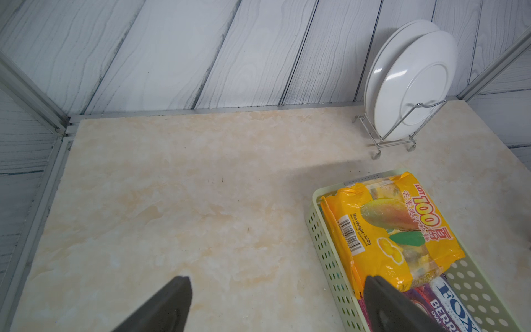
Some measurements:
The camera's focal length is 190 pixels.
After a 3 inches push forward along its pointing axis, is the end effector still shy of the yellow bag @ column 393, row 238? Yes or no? yes
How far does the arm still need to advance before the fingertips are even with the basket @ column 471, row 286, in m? 0.111 meters
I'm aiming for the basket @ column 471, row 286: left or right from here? right
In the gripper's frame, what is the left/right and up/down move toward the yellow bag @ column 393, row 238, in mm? 160 millimeters right and 90 millimeters down
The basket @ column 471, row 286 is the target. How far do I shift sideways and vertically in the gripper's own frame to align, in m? 0.294 meters right and 0.170 meters down
